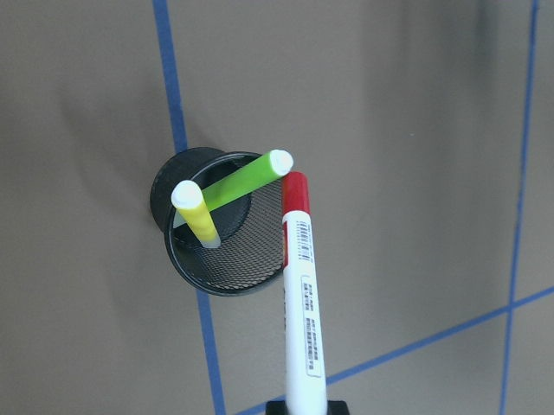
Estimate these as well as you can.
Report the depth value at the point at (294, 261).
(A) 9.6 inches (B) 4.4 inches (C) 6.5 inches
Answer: C
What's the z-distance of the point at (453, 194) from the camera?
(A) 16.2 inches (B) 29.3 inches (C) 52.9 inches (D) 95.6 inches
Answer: A
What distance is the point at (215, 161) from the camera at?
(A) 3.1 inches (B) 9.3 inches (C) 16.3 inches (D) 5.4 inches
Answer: B
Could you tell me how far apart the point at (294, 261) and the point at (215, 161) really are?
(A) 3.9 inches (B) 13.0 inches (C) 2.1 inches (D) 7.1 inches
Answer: A
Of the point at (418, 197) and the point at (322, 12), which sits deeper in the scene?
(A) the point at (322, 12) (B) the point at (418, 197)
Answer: B
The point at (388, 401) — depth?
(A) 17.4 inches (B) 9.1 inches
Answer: A
